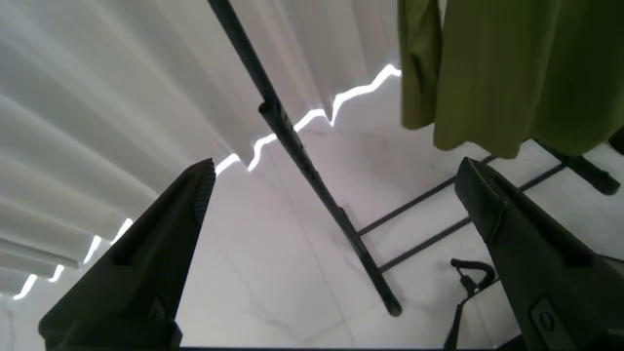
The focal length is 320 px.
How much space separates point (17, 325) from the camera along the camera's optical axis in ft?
4.483

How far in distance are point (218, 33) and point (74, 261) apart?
48.18 inches

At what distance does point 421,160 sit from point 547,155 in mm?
393

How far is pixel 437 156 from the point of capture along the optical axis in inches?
45.23

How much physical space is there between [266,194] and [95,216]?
740 millimetres

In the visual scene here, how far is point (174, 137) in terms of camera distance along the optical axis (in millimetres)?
1241

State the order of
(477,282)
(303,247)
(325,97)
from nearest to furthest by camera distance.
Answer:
(477,282), (303,247), (325,97)

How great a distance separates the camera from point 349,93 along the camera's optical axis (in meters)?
1.405

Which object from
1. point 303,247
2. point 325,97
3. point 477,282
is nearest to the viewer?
point 477,282

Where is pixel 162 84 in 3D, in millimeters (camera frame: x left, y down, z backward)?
(495, -308, -1055)

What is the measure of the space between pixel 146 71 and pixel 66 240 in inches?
34.86

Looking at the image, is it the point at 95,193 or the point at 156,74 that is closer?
the point at 156,74

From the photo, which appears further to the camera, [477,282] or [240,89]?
[240,89]

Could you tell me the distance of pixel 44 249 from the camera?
4.330 feet

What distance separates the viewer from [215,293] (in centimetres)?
115.3

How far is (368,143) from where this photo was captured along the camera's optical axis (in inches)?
50.07

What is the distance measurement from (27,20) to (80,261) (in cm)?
107.1

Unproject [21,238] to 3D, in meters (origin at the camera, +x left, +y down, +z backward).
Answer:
(1.144, 0.250, -1.239)

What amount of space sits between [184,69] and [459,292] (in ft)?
3.676

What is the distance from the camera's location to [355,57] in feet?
4.190

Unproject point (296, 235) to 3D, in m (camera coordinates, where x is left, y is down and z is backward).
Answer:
(0.047, 0.221, -1.169)

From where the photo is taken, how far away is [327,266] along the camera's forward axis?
1.074 meters
